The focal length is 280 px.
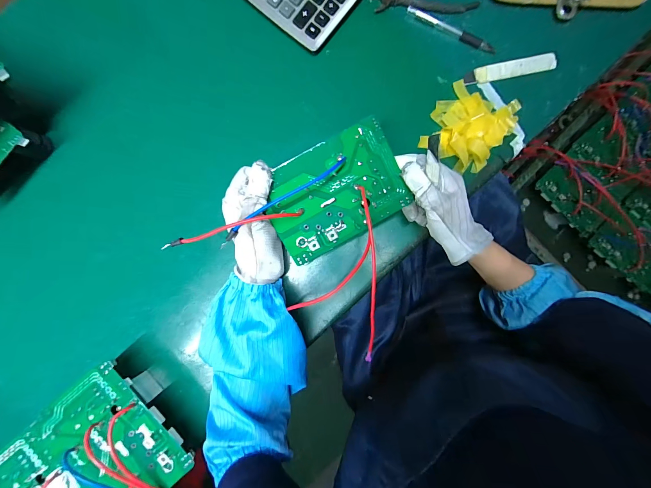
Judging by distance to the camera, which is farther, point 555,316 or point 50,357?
point 50,357

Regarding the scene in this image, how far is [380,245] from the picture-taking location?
0.375 m

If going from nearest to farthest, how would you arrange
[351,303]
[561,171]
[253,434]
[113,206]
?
[253,434], [351,303], [113,206], [561,171]

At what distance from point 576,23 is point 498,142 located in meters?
0.220

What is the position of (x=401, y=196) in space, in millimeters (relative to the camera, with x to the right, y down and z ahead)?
(90, -57, 328)

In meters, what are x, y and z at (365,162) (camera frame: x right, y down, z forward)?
(0.045, -0.092, 0.315)

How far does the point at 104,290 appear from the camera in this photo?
1.414ft

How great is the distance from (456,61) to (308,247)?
0.340 m

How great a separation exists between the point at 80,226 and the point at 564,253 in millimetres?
961

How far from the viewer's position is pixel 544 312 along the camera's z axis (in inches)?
12.25

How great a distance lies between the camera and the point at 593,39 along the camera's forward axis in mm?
400

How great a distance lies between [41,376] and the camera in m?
0.384

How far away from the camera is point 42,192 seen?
15.21 inches

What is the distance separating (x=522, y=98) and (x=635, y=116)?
0.484 m

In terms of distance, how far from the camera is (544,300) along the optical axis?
313mm

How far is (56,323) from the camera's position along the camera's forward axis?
401 mm

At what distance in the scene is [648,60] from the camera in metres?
0.678

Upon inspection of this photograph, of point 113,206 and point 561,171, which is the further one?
point 561,171

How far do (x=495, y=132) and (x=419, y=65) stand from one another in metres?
0.143

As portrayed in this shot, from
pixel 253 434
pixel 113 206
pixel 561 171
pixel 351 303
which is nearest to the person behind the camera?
pixel 253 434

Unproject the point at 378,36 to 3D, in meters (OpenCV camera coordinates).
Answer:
(0.075, -0.294, 0.392)

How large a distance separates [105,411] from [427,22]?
63.8 cm
